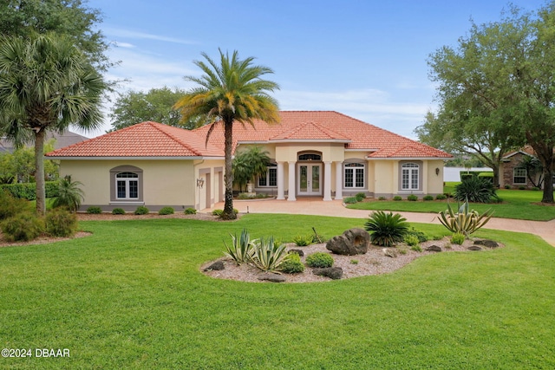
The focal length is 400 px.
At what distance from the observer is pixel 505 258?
1106 centimetres

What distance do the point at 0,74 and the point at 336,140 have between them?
1972 centimetres

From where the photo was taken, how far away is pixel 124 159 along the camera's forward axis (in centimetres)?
2133

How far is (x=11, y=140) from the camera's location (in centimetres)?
1847

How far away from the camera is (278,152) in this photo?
2909 centimetres

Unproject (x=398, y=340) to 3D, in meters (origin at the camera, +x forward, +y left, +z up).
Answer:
(5.86, -1.75, -2.26)

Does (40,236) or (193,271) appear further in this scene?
(40,236)

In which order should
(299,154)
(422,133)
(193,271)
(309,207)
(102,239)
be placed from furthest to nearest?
(422,133), (299,154), (309,207), (102,239), (193,271)

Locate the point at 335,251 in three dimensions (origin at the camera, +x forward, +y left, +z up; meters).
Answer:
(11.23, -1.60, -1.85)

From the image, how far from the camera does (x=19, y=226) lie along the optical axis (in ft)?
43.1

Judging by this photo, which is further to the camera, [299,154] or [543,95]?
[299,154]

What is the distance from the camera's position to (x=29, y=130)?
17391 mm

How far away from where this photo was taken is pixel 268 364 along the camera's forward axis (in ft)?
17.2

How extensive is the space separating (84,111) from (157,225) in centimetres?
533

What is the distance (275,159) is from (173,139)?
10.2 m

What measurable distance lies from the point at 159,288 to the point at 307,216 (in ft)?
41.9

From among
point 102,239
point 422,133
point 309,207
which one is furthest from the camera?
point 422,133

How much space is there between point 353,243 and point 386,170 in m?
19.5

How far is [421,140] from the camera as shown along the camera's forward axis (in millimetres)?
46125

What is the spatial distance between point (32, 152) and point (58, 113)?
15180 millimetres

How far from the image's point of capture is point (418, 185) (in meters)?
29.3

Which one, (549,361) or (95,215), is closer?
(549,361)

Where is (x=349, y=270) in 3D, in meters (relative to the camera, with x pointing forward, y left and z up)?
(9.70, -1.74, -2.06)
